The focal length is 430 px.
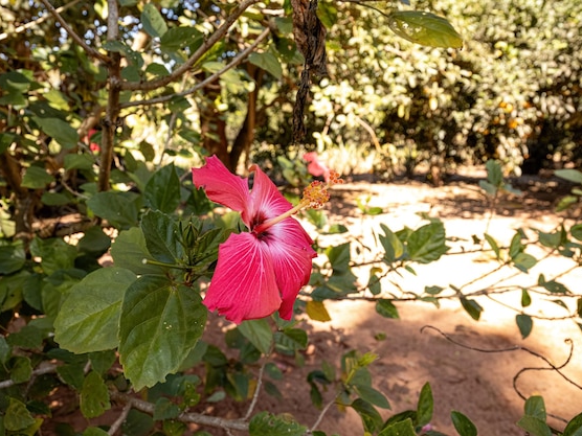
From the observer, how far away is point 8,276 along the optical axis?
96 cm

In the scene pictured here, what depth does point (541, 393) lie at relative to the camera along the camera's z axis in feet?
5.88

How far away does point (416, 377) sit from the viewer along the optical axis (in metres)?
1.94

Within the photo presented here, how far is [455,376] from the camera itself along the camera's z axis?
6.37 ft

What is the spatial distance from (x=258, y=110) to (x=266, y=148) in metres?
1.60

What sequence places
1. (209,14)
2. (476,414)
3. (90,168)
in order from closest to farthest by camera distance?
(90,168), (476,414), (209,14)

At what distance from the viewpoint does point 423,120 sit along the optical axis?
224 inches

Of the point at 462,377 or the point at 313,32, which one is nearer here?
the point at 313,32

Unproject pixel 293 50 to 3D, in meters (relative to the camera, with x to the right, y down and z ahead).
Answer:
(0.00, -0.31, 0.81)

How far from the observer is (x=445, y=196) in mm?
6552

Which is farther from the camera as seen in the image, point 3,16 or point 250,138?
point 250,138

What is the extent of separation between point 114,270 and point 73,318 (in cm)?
7

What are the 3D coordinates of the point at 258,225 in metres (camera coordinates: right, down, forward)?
(-0.04, 0.01, 0.56)

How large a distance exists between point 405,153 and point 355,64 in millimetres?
2113

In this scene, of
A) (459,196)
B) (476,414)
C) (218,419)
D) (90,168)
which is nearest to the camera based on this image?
(218,419)

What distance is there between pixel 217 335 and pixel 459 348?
4.00 feet

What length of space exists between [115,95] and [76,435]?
0.63 meters

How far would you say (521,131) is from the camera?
14.5 feet

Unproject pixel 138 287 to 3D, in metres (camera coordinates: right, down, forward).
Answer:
(-0.15, 0.07, 0.43)

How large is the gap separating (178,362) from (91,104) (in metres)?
1.89

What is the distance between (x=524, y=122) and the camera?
15.7 ft

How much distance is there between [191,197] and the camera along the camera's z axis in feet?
2.64

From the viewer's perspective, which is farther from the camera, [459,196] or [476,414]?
[459,196]
